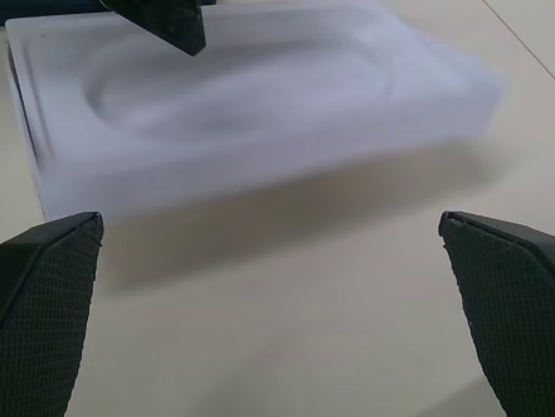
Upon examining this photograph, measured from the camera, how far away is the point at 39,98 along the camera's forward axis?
0.148m

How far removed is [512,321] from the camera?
81mm

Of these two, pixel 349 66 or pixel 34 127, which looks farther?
pixel 349 66

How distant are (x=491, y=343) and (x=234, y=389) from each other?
8.5cm

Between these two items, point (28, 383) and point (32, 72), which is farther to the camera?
point (32, 72)

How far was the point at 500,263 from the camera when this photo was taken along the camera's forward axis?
8.5cm

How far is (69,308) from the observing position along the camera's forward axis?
7.9 centimetres

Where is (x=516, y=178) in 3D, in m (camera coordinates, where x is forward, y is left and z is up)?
(0.221, -0.101, 0.013)

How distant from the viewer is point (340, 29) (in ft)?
0.707

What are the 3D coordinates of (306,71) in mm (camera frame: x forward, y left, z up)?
(200, -11, 55)

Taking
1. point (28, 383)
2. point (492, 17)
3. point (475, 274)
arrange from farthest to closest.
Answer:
point (492, 17) → point (475, 274) → point (28, 383)

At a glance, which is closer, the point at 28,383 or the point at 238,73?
the point at 28,383

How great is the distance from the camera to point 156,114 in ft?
0.512

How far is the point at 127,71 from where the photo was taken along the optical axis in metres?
0.163

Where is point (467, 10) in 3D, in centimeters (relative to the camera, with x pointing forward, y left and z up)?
(28.8, -10.7, 11.2)

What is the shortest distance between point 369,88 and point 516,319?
137 millimetres

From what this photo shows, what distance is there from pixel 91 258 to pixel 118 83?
0.290ft

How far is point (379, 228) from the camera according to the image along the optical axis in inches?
7.37

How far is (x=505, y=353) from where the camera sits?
82 mm

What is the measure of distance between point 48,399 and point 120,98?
0.354 ft

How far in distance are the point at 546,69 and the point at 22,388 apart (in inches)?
11.46

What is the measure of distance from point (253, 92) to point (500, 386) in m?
0.128

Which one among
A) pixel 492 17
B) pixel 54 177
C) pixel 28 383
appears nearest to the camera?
pixel 28 383
